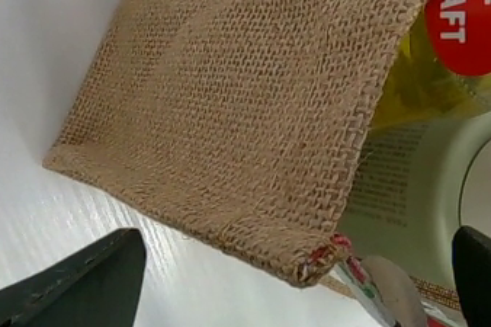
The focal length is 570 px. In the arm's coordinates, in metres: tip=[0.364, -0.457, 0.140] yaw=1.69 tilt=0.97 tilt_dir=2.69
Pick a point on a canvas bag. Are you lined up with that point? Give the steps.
Canvas bag: pixel (253, 67)
Spot straight below the gripper: (292, 242)
Gap right in the image ~ -0.009 m
Gap up in the image ~ 0.045 m
Image right, in the arm's axes = (cos(yaw), sin(yaw)) = (cos(1.69), sin(1.69)) = (-0.119, 0.993)
Image up, in the arm's axes = (-sin(yaw), cos(yaw)) = (-0.993, -0.119)
Move = gap right * image right + gap up * image up = -0.009 * (-0.119, 0.993) + 0.045 * (-0.993, -0.119) = (-0.044, -0.014) m
Target = tip + move = (0.364, -0.457) + (-0.044, -0.014) = (0.320, -0.471) m
Length of the move = sqrt((-0.044)**2 + (-0.014)**2) = 0.046 m
Lined up (within 0.02 m)? 0.046 >= 0.02, so no
